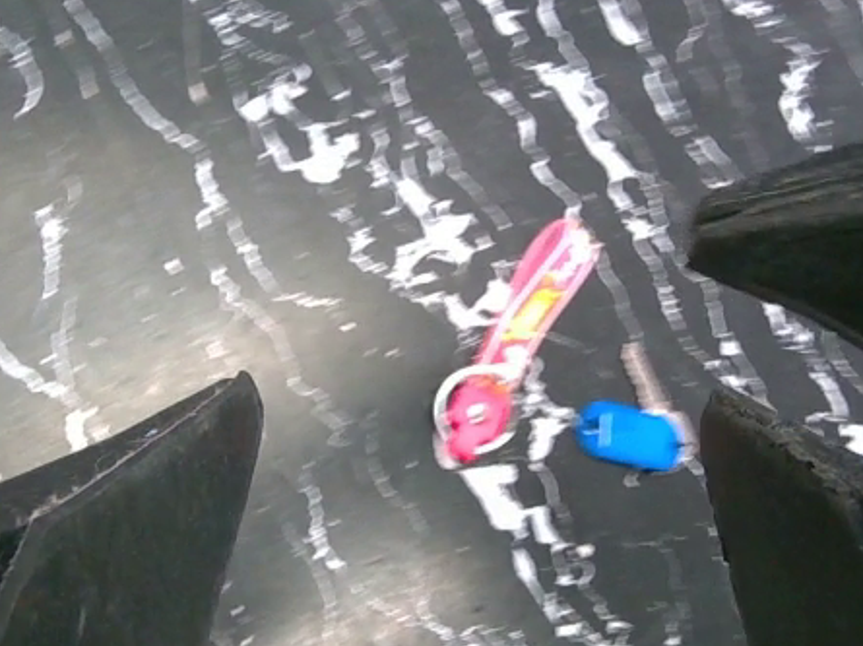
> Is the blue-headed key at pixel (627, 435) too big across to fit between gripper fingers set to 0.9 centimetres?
Yep
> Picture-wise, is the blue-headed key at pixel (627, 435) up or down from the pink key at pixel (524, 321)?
down
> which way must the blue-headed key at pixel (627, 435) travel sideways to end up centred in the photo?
left
